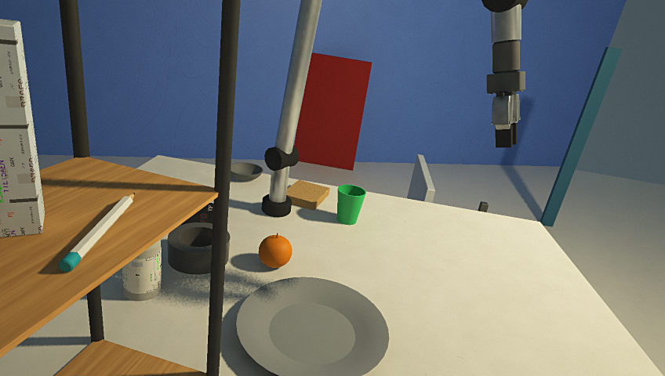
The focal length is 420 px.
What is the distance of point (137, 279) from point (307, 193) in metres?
0.547

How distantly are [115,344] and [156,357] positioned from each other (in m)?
0.065

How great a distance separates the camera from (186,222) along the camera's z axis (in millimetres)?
930

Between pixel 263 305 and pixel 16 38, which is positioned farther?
pixel 263 305

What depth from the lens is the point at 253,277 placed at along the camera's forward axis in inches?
31.46

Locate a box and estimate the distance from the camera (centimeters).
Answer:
[307, 194], 113.7 centimeters

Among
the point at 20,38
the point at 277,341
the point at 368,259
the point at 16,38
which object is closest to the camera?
the point at 16,38

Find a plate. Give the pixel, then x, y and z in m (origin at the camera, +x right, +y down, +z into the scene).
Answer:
(312, 328), at (-0.033, 0.231, 0.689)

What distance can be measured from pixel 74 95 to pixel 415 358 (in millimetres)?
594

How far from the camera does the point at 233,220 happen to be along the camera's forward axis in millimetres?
992

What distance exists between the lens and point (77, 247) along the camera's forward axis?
1.035 ft

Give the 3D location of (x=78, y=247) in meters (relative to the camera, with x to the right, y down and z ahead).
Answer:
(-0.191, 0.044, 0.316)

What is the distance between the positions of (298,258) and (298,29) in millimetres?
477

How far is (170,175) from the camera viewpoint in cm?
117.9

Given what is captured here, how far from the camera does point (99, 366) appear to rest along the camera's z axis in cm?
56.1

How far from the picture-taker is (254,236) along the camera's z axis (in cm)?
94.0

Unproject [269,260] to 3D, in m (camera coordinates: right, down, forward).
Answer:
(-0.122, 0.140, 0.809)

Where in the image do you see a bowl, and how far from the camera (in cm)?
(245,170), 126.6 cm

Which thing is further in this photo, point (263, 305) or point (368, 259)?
point (368, 259)

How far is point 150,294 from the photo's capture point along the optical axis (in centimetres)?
70.0
